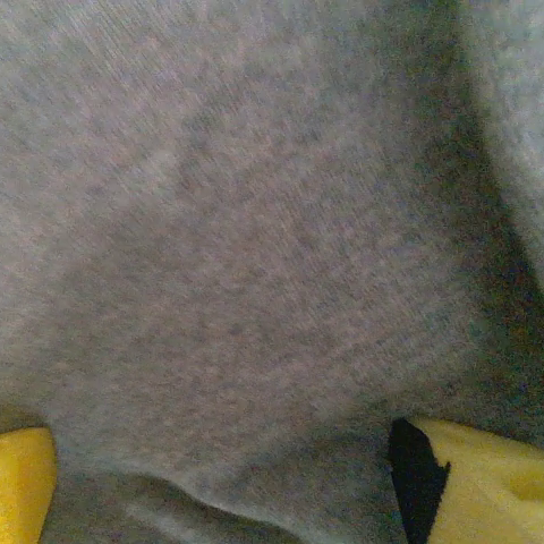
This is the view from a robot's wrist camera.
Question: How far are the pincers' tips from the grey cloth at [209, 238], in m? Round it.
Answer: 0.04 meters

